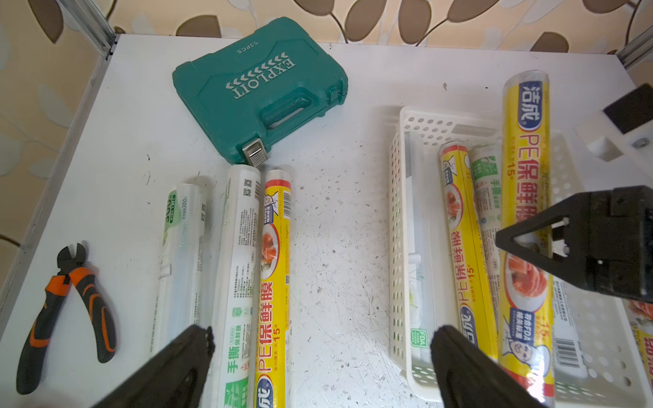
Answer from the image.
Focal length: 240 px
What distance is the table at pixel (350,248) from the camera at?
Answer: roughly 14.0 in
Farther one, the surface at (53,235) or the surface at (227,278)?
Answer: the surface at (53,235)
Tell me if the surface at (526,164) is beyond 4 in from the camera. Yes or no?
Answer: yes
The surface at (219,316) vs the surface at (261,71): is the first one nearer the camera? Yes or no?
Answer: yes
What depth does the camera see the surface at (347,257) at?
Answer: roughly 13.8 in
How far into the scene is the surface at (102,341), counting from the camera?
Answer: roughly 10.7 in
